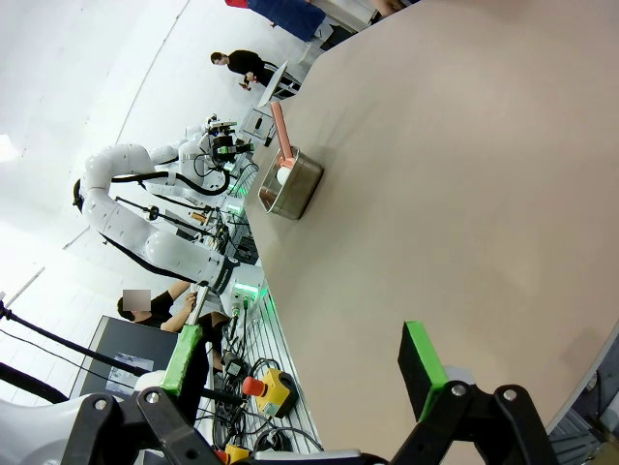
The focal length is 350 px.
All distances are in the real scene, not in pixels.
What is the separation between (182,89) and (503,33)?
204.20 inches

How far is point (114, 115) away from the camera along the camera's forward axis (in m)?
4.332

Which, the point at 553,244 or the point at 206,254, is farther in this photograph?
the point at 206,254

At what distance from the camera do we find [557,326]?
0.162 metres

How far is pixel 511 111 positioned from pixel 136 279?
17.565 feet

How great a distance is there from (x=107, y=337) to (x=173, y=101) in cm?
433.8

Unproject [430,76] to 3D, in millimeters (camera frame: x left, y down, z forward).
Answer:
(-154, -208, 395)

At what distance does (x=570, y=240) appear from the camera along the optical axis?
0.173 metres

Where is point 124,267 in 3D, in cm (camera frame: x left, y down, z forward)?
(280.9, 42.9, 477.7)

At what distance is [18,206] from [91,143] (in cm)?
157.1

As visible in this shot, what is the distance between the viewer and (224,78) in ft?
15.647

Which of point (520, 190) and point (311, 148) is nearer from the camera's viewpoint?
point (520, 190)

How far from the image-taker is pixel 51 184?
419.7cm

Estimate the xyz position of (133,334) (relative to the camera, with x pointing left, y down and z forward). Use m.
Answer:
(0.717, 0.387, 1.266)

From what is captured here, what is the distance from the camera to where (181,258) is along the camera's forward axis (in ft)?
3.318

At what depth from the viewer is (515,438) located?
72 millimetres

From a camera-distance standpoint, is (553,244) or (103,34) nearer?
(553,244)

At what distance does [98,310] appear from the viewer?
13.218ft

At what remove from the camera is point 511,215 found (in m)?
0.225

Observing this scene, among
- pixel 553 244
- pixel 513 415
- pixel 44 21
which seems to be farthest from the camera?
pixel 44 21

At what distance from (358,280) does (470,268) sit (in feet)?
0.496

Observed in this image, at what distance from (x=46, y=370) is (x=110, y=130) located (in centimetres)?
336.8

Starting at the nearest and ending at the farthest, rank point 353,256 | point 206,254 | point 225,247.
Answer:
point 353,256 → point 206,254 → point 225,247
